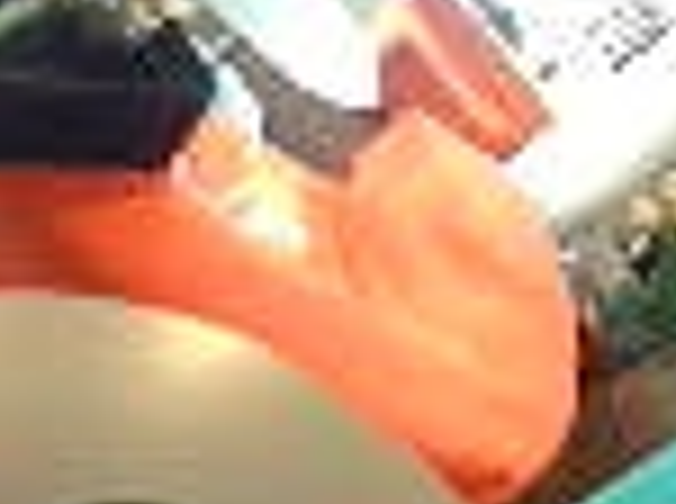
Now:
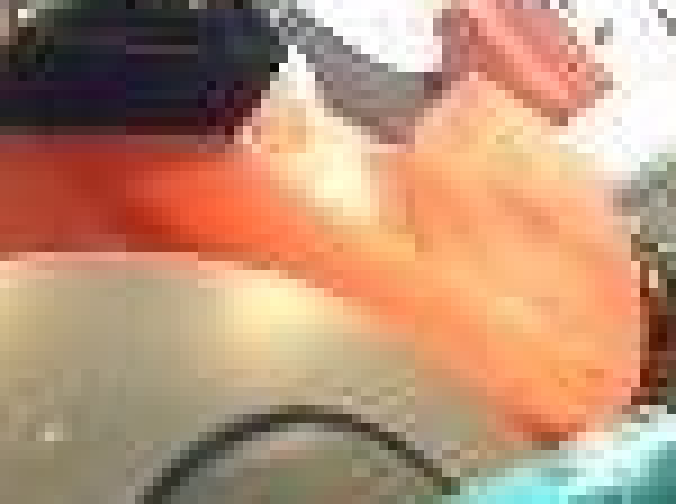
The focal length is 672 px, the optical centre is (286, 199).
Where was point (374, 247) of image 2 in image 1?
[303, 286]
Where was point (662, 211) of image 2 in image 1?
[601, 247]
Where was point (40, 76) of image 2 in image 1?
out of view
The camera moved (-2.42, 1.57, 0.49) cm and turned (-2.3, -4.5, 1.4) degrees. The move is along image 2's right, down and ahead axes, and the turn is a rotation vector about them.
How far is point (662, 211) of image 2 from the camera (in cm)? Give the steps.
Same point in image 1: (601, 247)
Lens distortion: too large to triangulate
Depth by eye ~ 369.0 cm
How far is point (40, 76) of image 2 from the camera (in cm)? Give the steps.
Same point in image 1: out of view, so can't triangulate
Depth by eye ~ 58.9 cm
